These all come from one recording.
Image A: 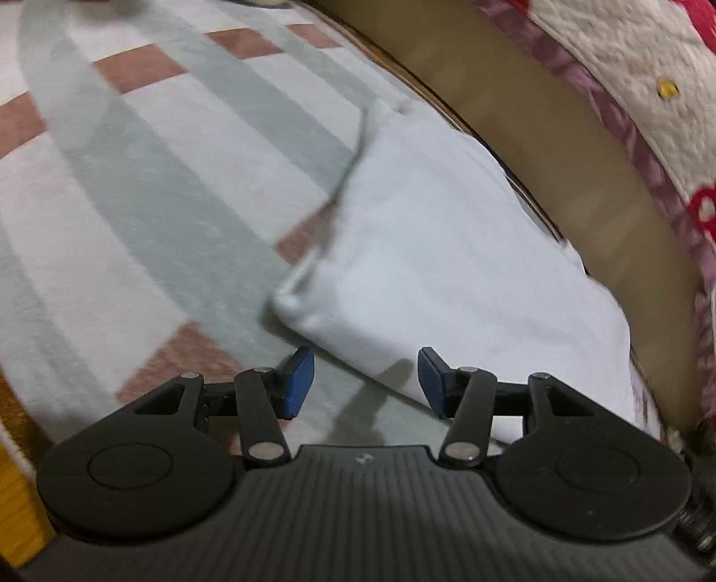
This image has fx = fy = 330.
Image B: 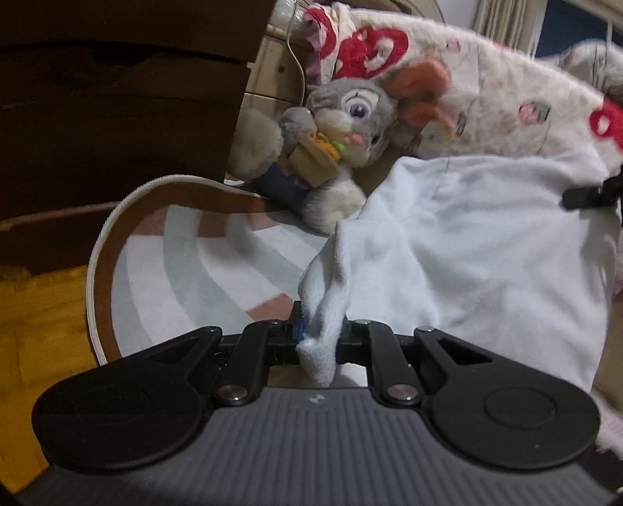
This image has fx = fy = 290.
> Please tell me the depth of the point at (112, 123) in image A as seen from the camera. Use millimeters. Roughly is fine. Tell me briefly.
The camera is 159 millimeters from the point at (112, 123) in image A.
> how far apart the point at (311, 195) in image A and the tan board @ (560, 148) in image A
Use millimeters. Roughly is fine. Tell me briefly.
Estimated: 422 millimeters.
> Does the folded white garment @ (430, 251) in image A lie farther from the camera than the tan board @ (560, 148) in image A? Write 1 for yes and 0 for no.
0
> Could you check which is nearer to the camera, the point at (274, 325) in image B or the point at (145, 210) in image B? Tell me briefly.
The point at (274, 325) in image B is closer to the camera.
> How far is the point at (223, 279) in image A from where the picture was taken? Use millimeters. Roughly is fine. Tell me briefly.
About 163 millimeters.
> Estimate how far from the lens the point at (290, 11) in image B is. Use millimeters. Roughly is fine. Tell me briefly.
That's 503 millimeters.
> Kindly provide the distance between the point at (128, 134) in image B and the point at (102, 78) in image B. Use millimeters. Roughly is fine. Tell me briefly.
Roughly 76 millimeters.
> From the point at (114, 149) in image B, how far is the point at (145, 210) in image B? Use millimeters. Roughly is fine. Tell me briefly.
Best guess: 82 millimeters.
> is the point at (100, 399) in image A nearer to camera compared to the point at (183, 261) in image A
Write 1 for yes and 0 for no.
1
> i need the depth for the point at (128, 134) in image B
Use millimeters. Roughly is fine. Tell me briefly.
It's 261 millimeters away.
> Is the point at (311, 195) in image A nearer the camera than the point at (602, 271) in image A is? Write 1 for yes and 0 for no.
1
